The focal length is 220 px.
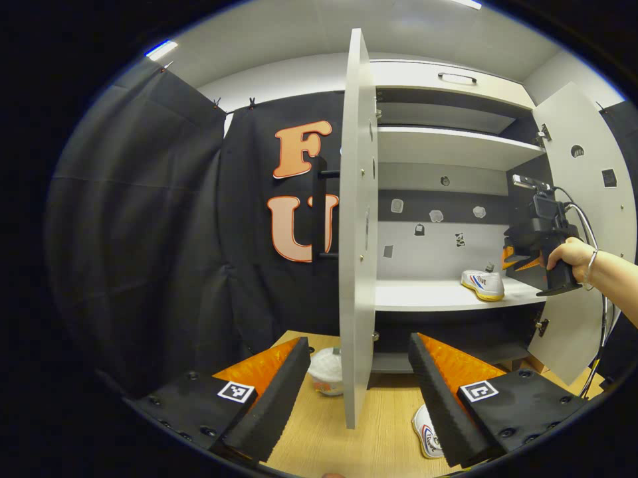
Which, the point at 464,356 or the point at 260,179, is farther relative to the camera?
the point at 260,179

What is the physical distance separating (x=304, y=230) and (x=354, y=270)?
0.759 meters

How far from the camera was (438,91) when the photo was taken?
37.3cm

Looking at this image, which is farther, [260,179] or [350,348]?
[260,179]

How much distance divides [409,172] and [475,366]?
717 millimetres

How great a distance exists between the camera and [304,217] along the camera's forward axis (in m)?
0.929

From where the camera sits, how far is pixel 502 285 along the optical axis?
32.9 cm

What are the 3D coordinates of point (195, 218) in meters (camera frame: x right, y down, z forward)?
(-0.571, -0.103, 0.857)

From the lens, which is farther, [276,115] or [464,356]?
[276,115]

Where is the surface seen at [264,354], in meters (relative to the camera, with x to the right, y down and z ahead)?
(-0.039, 0.084, 0.116)

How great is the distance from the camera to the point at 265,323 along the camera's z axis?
1004 mm

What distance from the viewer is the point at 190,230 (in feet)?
2.724

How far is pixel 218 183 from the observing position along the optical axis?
3.245ft

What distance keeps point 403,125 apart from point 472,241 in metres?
0.539

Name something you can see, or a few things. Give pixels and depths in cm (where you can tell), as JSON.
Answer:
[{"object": "white lidded cup", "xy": [326, 370], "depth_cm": 47.5}, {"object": "cable", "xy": [603, 332]}, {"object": "drawer", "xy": [452, 78]}]

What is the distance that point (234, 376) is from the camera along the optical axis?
8.7 centimetres

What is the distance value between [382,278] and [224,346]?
2.832 ft

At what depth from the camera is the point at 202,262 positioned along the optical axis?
0.873m
